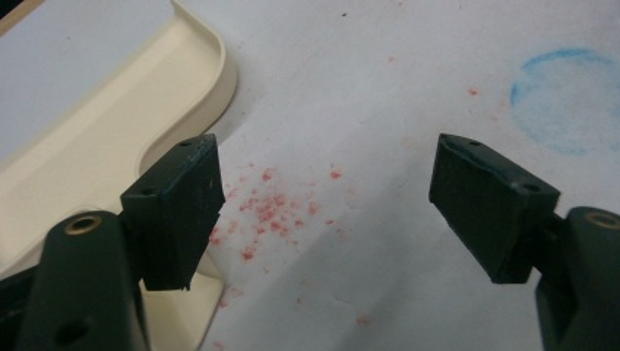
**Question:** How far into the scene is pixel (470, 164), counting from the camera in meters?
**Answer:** 0.076

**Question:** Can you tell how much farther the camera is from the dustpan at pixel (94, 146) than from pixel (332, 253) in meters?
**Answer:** 0.063

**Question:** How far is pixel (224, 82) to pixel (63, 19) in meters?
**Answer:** 0.215

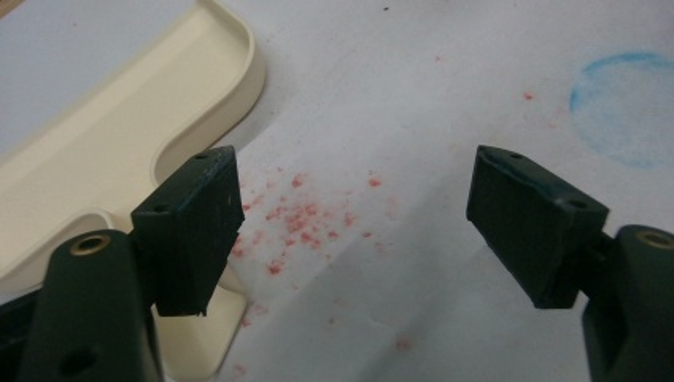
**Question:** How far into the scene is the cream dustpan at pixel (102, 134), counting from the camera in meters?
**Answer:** 0.187

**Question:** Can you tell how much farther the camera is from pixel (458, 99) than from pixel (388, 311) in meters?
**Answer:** 0.027

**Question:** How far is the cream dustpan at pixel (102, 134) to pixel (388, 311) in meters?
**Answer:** 0.177

